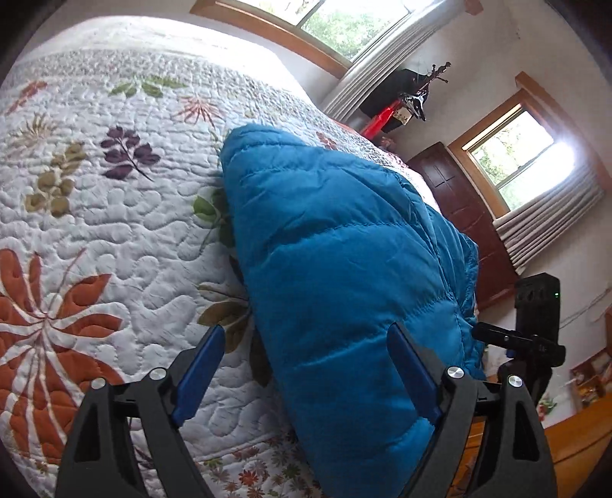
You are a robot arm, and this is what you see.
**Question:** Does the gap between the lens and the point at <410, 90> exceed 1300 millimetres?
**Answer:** Yes.

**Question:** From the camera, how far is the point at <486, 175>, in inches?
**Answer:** 74.3

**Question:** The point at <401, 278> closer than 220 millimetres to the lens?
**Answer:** Yes.

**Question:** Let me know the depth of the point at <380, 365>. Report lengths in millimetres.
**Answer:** 113

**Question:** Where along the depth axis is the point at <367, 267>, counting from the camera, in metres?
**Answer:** 0.137

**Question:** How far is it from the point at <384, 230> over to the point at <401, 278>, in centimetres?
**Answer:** 3.5

